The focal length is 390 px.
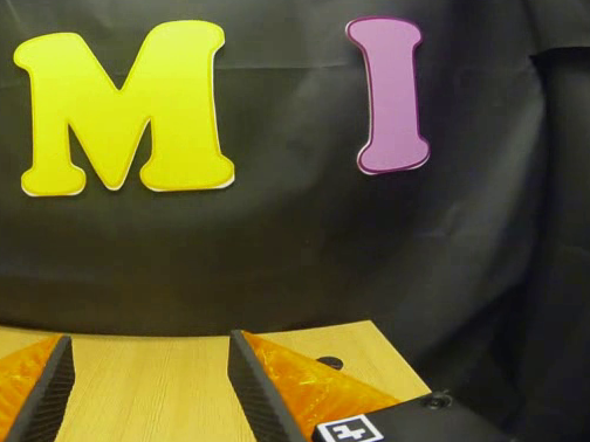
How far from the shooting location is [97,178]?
1.784ft

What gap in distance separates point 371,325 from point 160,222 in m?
0.510

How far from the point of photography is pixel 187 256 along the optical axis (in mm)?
624

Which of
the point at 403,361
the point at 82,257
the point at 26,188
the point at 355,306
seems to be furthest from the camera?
the point at 355,306

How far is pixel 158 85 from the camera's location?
53.0cm

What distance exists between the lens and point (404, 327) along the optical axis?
80.3 centimetres

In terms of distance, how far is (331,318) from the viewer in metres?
0.766

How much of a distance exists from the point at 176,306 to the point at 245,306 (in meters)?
0.131

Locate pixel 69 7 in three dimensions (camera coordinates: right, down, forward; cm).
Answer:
(-36.2, -42.6, 46.2)

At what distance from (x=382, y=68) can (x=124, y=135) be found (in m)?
0.470

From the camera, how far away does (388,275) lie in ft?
2.462

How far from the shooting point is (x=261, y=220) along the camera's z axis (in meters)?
0.630

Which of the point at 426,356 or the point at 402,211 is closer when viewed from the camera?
the point at 402,211

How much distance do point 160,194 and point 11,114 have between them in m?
0.318

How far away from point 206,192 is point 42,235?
1.010ft

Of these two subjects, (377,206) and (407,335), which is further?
(407,335)

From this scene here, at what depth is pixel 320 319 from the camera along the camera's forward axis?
760mm

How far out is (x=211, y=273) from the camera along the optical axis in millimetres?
650

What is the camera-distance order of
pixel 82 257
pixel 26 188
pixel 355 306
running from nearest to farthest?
pixel 26 188 → pixel 82 257 → pixel 355 306

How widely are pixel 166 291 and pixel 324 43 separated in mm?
574

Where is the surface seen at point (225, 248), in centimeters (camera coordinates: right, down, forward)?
(-11.7, 5.4, 63.5)

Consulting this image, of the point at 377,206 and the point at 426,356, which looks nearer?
the point at 377,206

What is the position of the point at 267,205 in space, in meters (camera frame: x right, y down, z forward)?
(-0.045, -0.030, 0.622)
